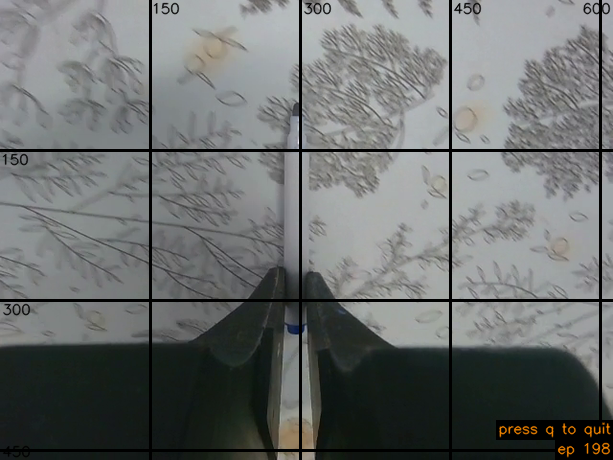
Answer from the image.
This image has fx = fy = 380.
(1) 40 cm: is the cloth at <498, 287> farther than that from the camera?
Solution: No.
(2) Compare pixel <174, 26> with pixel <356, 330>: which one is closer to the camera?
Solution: Pixel <356, 330>.
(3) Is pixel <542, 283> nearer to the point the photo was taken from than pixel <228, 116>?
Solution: No.
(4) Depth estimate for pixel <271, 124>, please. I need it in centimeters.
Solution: 13.6 cm.
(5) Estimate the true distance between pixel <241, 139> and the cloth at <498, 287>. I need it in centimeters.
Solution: 12.6 cm.
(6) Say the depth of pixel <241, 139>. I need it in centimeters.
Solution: 13.7 cm.
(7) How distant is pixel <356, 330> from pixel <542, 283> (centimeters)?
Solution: 12.3 cm.
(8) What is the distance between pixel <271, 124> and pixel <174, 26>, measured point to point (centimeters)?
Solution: 4.5 cm.
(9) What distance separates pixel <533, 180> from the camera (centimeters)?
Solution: 15.2 cm.
